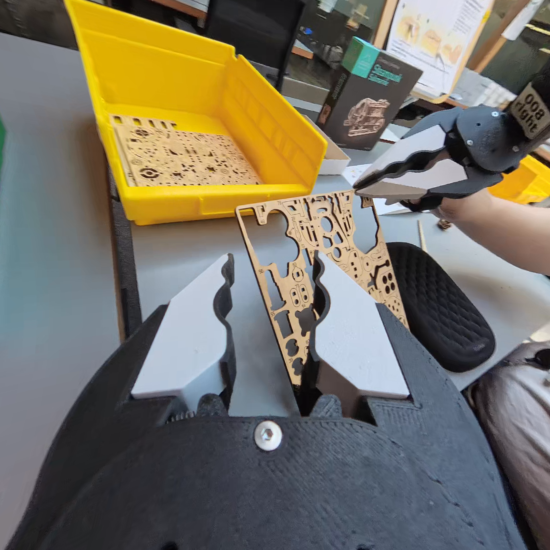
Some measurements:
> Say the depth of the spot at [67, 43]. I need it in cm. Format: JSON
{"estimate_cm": 205.5}
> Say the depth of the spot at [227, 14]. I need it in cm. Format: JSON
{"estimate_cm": 103.0}
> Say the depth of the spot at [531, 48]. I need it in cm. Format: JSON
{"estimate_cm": 448.4}
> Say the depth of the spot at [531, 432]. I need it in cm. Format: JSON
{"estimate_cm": 31.8}
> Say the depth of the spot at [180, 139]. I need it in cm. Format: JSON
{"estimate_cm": 33.8}
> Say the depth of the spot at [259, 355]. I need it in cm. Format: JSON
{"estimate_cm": 19.9}
